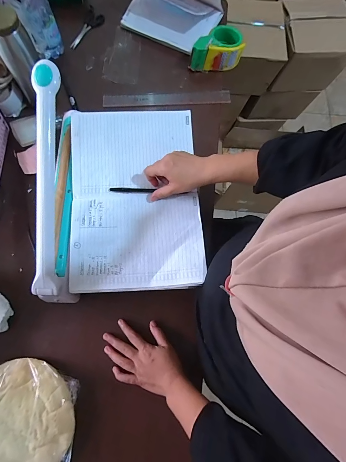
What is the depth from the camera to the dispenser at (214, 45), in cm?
63.9
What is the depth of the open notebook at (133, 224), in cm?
46.6
